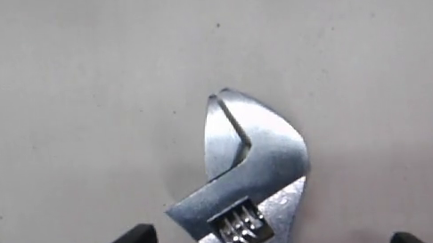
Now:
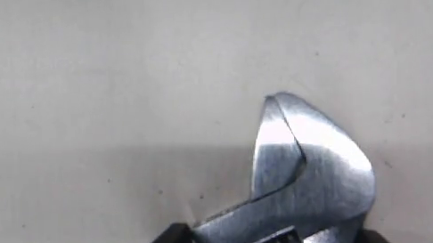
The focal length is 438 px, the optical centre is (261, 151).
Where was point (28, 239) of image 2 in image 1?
[38, 169]
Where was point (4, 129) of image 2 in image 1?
[12, 84]
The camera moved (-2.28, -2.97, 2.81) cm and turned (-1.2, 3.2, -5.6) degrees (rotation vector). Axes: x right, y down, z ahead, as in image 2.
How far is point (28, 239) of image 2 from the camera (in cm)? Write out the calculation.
In image 1: (38, 169)
Lens distortion: small
Without the rotation = (38, 169) rotated by (1.2, -3.2, 5.6) degrees = (6, 137)
Disparity in y = 137 - 239 = -102 px
Pixels from centre = 137 - 151 = -14 px
Depth = (focal length * move down - pixels from centre * move ahead) / disparity = (438 * (-2.97) - (-14) * 2.81) / (-102) = (-1300.86 - (-39.34)) / (-102) = -1261.52 / (-102) = 12.4 cm
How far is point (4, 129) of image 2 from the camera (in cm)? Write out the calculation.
In image 1: (12, 84)
Lens distortion: small
Without the rotation = (12, 84) rotated by (1.2, -3.2, 5.6) degrees = (-14, 46)
Disparity in y = 46 - 129 = -83 px
Pixels from centre = 46 - 151 = -105 px
Depth = (focal length * move down - pixels from centre * move ahead) / disparity = (438 * (-2.97) - (-105) * 2.81) / (-83) = (-1300.86 - (-295.05)) / (-83) = -1005.81 / (-83) = 12.1 cm
